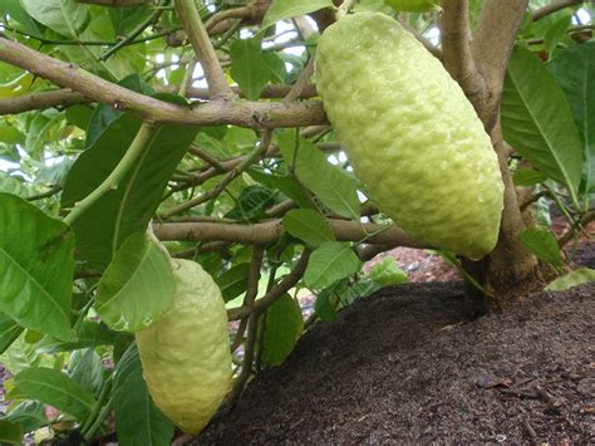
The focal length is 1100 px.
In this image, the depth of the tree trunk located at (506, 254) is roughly 1025 mm.
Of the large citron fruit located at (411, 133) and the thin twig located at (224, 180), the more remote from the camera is the thin twig.
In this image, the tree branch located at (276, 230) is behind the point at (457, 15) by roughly 261 mm.
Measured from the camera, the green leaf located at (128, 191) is 809 mm away.
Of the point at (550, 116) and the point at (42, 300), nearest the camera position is the point at (42, 300).
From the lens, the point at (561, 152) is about 987 mm away.
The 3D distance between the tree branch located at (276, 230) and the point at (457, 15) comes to 338 mm.
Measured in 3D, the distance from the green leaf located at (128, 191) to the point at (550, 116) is 395 mm.
